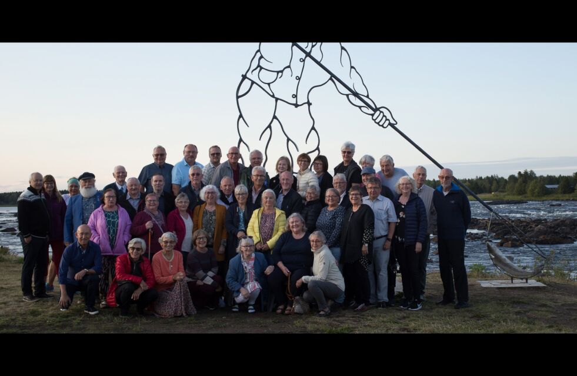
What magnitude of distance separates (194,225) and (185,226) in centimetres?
11

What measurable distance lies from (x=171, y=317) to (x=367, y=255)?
2.15 meters

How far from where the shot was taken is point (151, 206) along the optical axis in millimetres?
5516

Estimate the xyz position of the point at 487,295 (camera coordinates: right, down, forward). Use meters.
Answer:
(2.49, 1.34, 6.45)

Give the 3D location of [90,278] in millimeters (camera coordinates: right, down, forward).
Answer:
(-2054, 942, 5375)

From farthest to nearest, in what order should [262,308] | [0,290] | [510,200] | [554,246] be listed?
[510,200]
[554,246]
[0,290]
[262,308]

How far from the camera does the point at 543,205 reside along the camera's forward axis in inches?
1151

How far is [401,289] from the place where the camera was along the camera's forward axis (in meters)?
6.66

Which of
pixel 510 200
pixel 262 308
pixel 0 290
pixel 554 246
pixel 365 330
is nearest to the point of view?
pixel 365 330

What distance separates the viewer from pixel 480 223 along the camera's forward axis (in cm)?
2375

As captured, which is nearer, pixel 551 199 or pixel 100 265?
pixel 100 265

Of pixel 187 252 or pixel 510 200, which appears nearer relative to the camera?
pixel 187 252

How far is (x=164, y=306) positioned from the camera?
5352mm

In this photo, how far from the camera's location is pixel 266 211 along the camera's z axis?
5645mm

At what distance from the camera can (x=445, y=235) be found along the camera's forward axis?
5.70m

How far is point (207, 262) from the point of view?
220 inches

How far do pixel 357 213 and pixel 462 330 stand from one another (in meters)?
1.52

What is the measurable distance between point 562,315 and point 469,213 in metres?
1.40

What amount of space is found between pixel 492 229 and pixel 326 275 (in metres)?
16.7

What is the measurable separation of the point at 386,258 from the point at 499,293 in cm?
196

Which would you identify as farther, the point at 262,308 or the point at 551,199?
the point at 551,199

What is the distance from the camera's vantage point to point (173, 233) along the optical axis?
17.4 feet

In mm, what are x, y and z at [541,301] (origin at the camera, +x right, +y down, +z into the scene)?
(2958, 1328, 6047)
